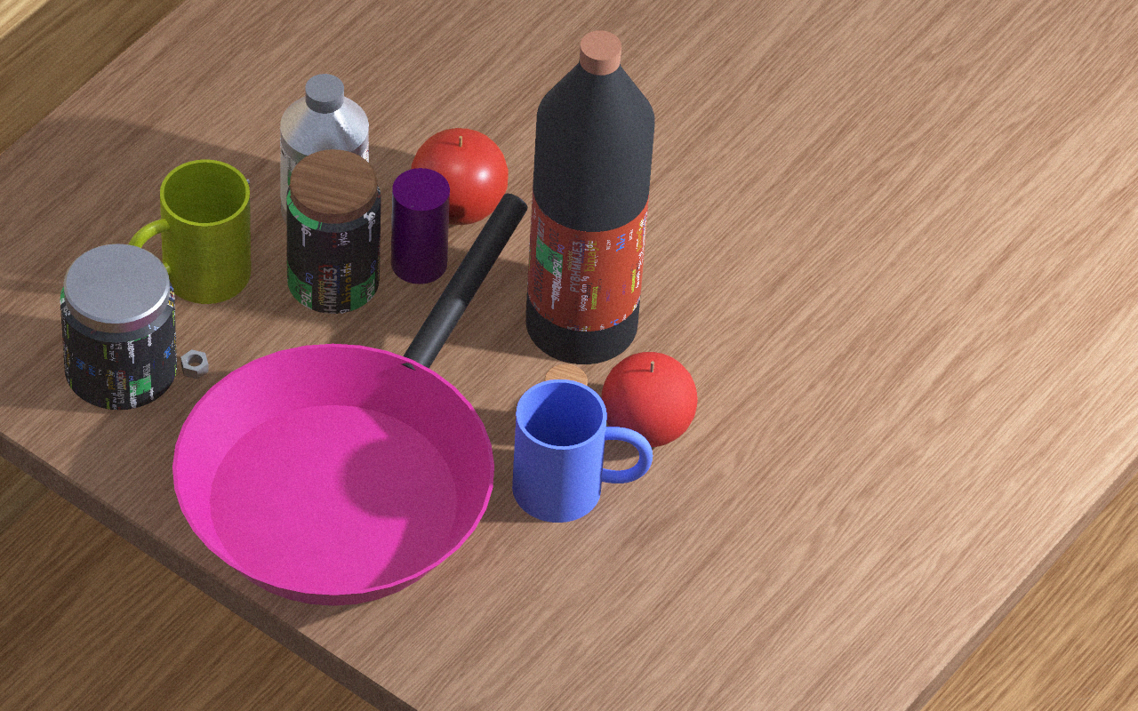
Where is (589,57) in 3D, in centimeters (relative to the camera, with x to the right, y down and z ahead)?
(1.5, -21.7, 334.1)

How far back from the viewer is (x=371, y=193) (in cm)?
350.1

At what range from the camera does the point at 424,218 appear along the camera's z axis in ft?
11.631

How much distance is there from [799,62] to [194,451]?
2.146 ft

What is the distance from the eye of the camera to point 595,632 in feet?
11.133

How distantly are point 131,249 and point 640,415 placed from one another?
1.331 feet

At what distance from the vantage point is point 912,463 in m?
3.509

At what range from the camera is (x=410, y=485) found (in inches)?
136.59

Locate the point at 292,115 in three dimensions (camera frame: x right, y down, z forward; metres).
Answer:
(-0.215, -0.186, 3.566)

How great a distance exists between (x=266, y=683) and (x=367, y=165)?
0.838 meters

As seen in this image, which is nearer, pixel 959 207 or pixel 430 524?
pixel 430 524

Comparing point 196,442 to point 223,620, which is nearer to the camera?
point 196,442

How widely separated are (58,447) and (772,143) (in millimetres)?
646

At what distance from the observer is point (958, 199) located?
12.096ft

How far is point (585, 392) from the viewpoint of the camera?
3.432 m

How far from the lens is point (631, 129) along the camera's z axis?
133.14 inches

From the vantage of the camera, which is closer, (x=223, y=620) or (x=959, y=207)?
(x=959, y=207)
